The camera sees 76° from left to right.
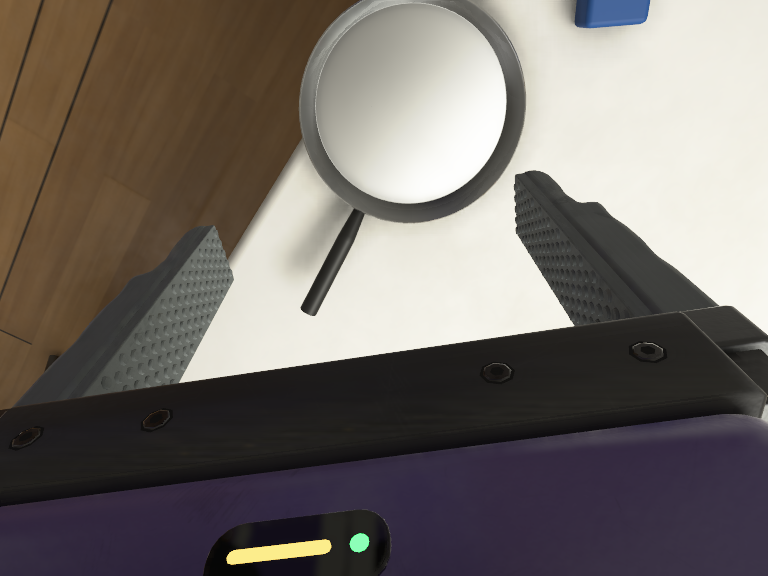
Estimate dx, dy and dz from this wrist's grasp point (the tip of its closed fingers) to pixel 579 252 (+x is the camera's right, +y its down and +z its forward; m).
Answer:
(0.054, 0.014, -0.066)

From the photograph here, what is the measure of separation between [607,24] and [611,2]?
1.8cm

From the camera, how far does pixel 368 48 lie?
0.513 m

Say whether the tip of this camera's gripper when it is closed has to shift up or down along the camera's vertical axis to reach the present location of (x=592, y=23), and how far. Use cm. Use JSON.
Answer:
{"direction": "up", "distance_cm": 23.4}

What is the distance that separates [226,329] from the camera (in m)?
0.693

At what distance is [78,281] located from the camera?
4.900ft

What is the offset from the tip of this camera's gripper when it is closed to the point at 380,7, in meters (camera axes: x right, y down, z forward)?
(0.003, -0.260, 0.308)

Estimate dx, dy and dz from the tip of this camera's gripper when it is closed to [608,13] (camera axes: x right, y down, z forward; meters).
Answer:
(0.221, -0.241, 0.283)

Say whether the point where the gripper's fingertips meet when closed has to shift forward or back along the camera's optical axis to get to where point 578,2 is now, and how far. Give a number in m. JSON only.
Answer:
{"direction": "forward", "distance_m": 0.304}

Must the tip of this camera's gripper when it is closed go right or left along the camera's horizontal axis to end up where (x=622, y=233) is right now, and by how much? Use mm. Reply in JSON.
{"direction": "right", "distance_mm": 65}

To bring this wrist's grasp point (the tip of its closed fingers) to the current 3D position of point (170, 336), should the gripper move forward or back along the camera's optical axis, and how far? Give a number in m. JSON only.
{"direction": "back", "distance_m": 0.045}

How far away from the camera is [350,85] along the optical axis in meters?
0.530

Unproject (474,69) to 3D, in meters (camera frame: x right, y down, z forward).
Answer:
(0.097, -0.234, 0.523)

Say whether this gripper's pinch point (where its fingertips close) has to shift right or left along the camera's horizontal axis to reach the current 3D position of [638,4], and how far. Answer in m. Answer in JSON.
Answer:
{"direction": "right", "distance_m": 0.248}

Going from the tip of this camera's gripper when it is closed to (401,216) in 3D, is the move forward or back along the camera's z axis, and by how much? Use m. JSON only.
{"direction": "forward", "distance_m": 0.397}

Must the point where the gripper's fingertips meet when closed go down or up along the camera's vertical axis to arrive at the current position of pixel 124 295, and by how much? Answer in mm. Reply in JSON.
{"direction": "down", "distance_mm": 24}

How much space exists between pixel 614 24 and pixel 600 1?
2.7cm

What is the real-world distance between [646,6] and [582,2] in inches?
2.30

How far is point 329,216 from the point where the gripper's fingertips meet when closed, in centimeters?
43.5

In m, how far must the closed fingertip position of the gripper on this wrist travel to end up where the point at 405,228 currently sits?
0.439
